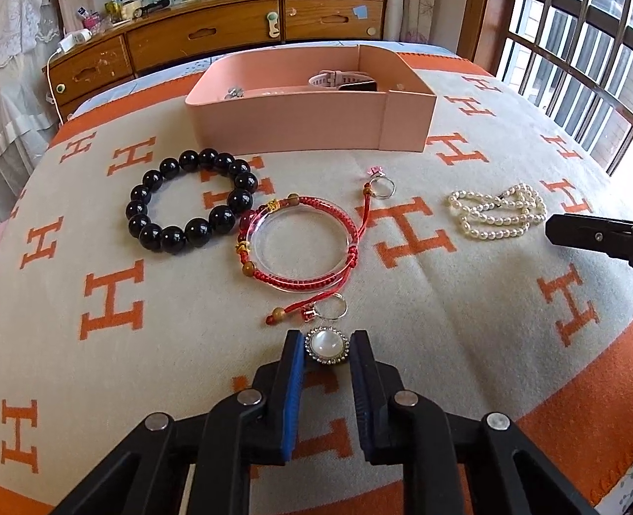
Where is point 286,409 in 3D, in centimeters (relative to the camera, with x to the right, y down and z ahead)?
(-0.8, 4.0, 7.2)

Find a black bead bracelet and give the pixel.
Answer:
(191, 201)

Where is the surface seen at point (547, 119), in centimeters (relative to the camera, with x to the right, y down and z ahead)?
(30.9, -18.8, 28.7)

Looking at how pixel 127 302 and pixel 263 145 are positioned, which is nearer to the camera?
pixel 127 302

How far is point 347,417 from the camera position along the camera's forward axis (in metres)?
0.111

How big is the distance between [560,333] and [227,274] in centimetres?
18.8

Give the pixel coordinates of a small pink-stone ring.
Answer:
(380, 185)

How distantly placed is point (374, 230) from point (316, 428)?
108 millimetres

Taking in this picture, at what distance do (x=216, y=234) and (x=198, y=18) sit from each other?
36.03 inches

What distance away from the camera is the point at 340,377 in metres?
0.121

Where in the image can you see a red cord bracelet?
(299,241)

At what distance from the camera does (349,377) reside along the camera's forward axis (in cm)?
12.1

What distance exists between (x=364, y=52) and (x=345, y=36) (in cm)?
76.3

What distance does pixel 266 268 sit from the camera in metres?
0.149

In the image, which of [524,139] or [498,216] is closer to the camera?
[498,216]

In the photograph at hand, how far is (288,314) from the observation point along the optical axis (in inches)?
5.43

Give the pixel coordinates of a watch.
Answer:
(343, 78)

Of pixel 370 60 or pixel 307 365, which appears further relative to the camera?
pixel 370 60

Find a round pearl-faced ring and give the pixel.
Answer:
[326, 345]

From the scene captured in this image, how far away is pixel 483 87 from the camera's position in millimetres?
320

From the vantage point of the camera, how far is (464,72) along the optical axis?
35.1cm

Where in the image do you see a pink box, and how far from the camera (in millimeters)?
(314,122), 195 millimeters

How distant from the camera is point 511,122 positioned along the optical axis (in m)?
0.263
